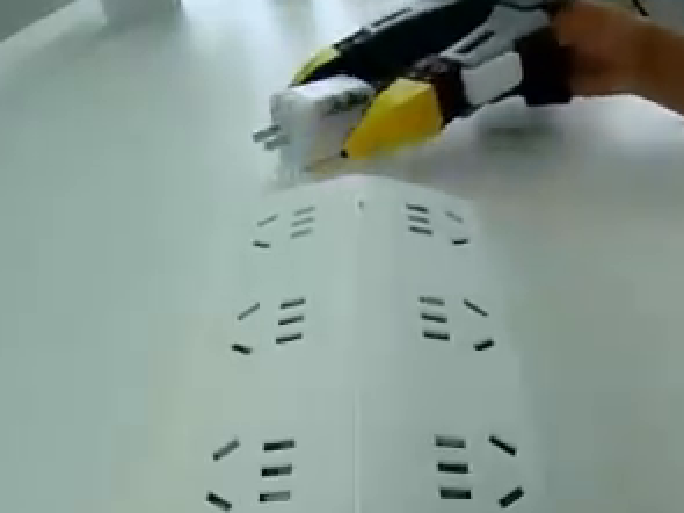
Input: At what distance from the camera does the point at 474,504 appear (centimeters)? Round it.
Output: 9 cm.
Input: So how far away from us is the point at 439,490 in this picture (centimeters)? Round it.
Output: 9 cm.
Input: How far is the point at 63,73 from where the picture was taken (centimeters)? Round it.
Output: 49 cm.
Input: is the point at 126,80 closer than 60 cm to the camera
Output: Yep.
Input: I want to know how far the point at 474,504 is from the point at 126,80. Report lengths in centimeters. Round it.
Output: 46 cm.
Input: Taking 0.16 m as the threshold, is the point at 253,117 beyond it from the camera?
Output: Yep.
